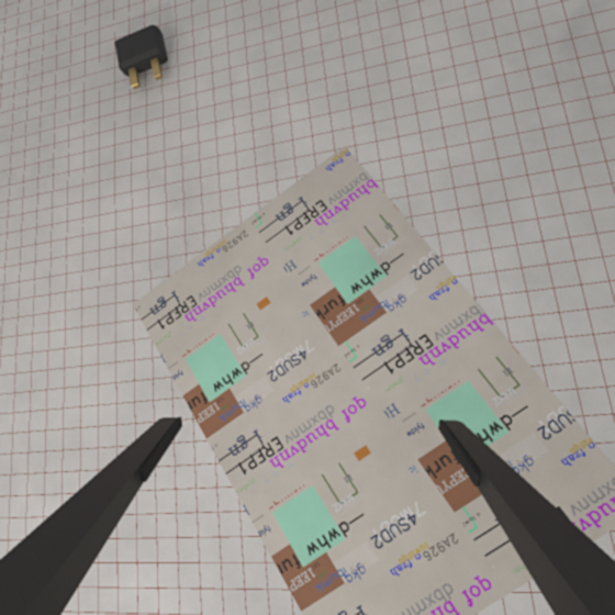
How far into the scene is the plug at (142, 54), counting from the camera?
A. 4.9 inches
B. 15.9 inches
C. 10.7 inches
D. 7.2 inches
C.

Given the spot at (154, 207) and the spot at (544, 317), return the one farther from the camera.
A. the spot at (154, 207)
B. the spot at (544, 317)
A.

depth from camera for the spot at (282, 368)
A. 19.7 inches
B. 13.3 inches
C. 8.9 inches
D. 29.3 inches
C.

